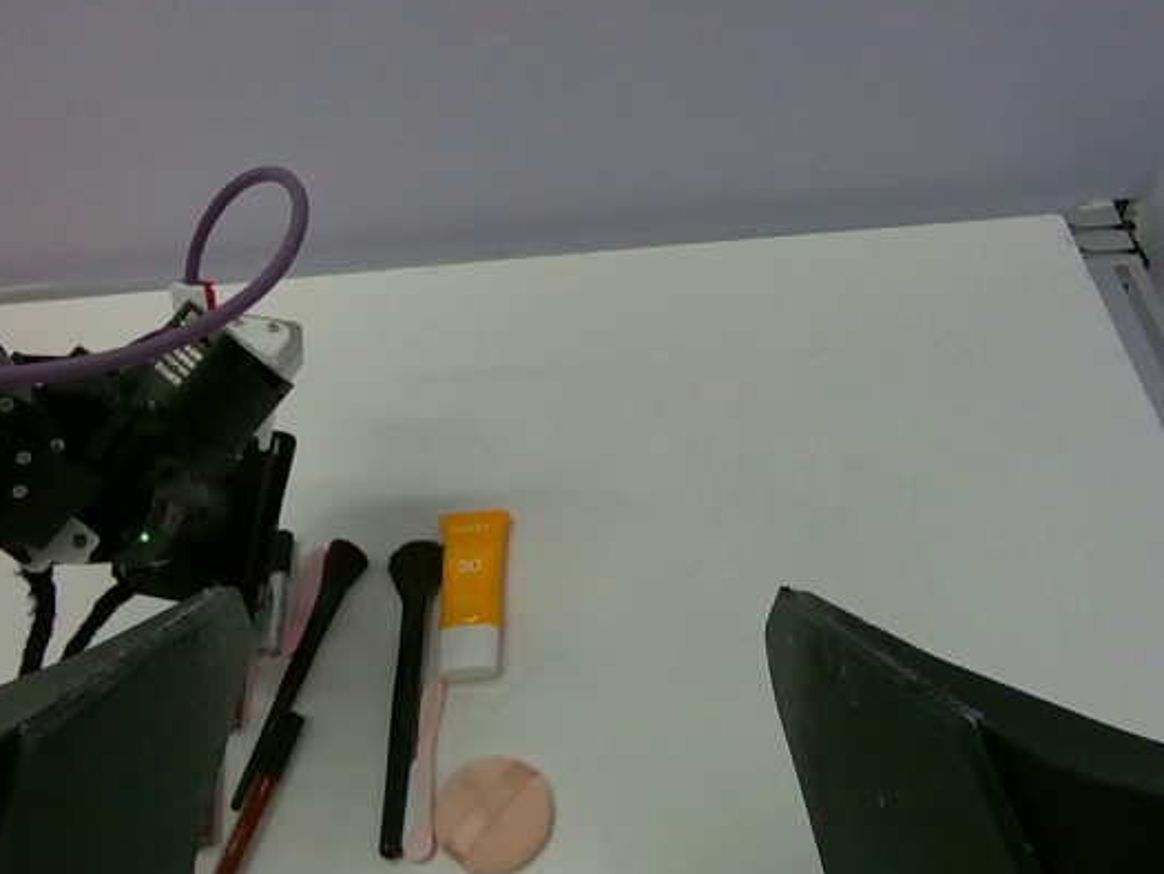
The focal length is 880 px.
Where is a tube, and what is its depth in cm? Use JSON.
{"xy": [476, 534], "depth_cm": 53.7}
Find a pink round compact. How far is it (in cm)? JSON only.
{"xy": [496, 799], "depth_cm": 43.8}
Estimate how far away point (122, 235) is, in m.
0.806
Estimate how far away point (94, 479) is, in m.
0.322
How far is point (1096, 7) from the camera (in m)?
0.551
